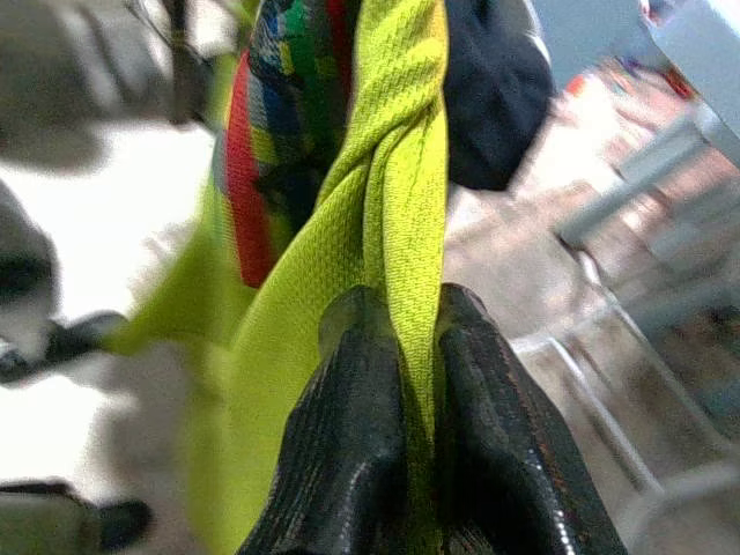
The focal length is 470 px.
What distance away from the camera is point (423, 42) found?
0.290ft

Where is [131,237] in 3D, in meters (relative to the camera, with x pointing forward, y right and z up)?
(0.877, -0.447, 0.066)

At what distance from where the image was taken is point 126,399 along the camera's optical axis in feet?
2.465

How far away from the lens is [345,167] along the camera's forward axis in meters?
0.092

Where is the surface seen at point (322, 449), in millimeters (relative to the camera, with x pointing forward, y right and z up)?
(58, -6, -22)

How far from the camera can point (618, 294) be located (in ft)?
3.152

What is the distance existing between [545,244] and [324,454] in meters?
1.248

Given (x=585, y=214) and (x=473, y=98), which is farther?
(x=585, y=214)

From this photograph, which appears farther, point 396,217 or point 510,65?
point 510,65

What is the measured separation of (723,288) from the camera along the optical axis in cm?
96.1

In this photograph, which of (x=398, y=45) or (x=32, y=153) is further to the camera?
(x=32, y=153)

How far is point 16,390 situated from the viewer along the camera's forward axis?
2.325 ft

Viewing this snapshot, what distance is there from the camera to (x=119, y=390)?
754mm

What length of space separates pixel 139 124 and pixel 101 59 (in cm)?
18.8

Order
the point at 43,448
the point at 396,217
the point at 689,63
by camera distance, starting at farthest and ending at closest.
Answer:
the point at 43,448 → the point at 689,63 → the point at 396,217

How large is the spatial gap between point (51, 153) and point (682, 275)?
1.328m

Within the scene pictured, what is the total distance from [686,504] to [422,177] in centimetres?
121.0

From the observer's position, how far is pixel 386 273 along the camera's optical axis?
0.262ft

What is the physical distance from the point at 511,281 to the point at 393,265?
1090mm

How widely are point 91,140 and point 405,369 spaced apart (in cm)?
106.5

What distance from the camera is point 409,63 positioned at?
8.7 cm

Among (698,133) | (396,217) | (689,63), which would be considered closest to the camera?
(396,217)

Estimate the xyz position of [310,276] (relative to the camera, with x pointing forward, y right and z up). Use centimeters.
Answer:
(10.2, -1.3, -0.1)
